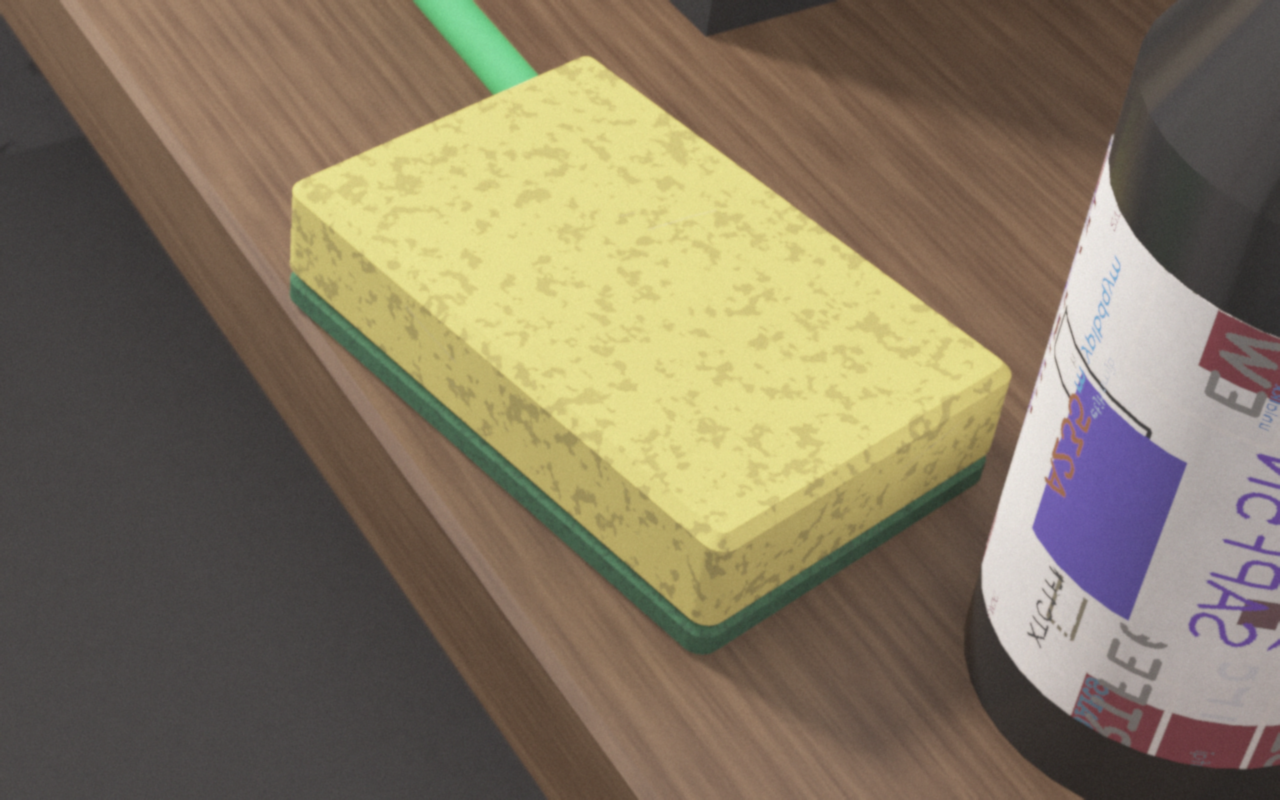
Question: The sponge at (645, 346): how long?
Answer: 11.0 cm

